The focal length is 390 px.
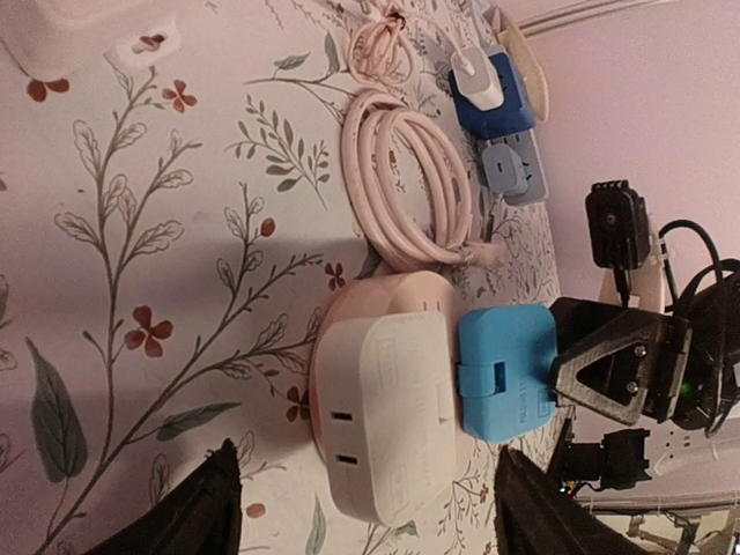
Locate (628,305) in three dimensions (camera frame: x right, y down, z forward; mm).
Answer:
(164, 21, 209)

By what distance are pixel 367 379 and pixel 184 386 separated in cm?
5.3

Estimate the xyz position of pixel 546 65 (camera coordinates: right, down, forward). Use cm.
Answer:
(36.1, -41.5, 66.0)

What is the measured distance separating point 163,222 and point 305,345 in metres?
0.069

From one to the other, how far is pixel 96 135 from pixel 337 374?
98 mm

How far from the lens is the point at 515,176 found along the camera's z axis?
0.318 metres

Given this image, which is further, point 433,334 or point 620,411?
point 620,411

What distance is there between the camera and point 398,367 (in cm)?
12.1

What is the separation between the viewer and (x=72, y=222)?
81 mm

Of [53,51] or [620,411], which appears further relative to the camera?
[620,411]

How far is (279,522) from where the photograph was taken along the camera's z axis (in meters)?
0.118

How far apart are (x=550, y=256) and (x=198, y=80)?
2.026 feet

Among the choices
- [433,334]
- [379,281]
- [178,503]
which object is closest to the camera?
[178,503]

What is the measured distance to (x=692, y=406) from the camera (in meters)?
0.229

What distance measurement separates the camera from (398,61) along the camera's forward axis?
9.73 inches

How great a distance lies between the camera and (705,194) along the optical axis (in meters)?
0.519

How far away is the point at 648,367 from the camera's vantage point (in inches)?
6.98
